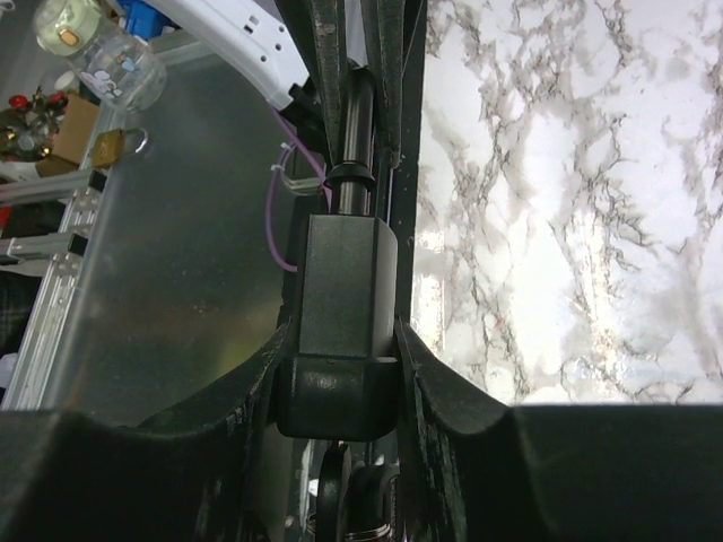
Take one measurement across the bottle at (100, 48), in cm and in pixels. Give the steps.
Actual size ≈ 10.1 cm
Edges: (78, 76), (118, 27)
Size in pixels = √((118 - 78)² + (76 - 27)²) = 63 px
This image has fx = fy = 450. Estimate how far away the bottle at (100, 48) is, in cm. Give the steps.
Distance = focal length × actual size / size in pixels = 450 × 10.1 / 63 = 72.1 cm
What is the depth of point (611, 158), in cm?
44.9
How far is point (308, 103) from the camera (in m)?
0.428
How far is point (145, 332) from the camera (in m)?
0.605
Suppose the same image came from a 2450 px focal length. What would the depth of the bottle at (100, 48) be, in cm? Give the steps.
Distance = focal length × actual size / size in pixels = 2450 × 10.1 / 63 = 392.8 cm
